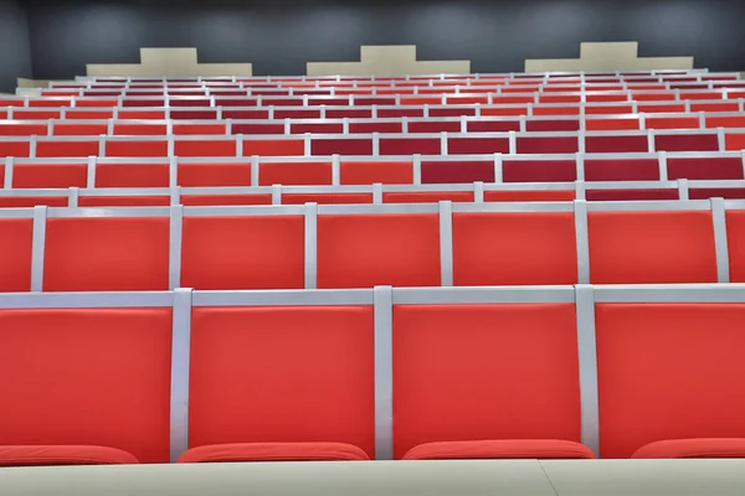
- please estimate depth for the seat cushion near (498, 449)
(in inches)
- 99.2 inches
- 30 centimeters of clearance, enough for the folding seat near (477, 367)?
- No
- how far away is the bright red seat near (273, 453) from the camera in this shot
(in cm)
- 251.9 centimeters
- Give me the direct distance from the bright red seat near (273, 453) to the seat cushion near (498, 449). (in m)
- 0.548 meters
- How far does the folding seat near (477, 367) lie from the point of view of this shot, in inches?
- 109.7 inches
